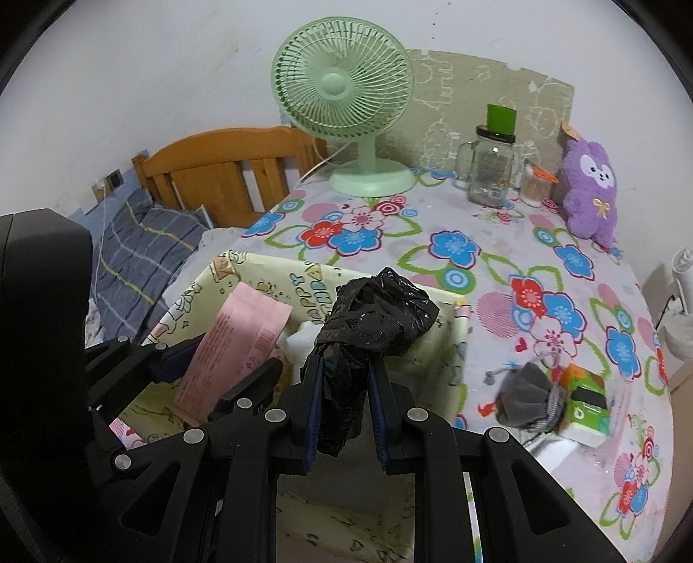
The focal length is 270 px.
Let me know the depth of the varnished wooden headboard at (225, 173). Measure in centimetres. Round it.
around 72 centimetres

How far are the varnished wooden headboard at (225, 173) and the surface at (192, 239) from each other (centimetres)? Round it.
around 24 centimetres

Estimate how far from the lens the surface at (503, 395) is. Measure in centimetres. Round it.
around 18 centimetres

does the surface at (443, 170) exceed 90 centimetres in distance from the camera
no

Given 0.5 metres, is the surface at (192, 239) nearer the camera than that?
no

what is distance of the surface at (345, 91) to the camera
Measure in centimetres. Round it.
around 29 centimetres

